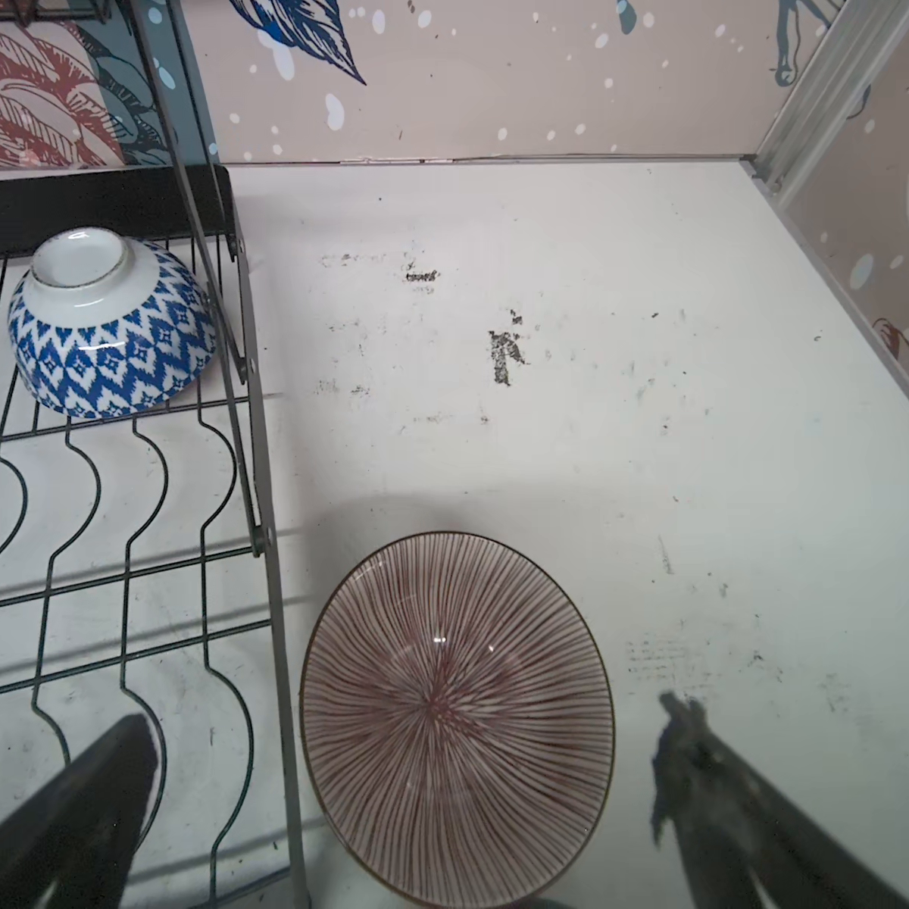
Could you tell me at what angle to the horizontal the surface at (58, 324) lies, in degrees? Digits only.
32

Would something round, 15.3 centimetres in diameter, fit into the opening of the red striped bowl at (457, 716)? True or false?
False.

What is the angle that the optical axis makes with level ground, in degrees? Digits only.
58

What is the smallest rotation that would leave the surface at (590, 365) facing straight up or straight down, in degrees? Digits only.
0

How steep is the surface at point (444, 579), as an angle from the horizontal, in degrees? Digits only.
57

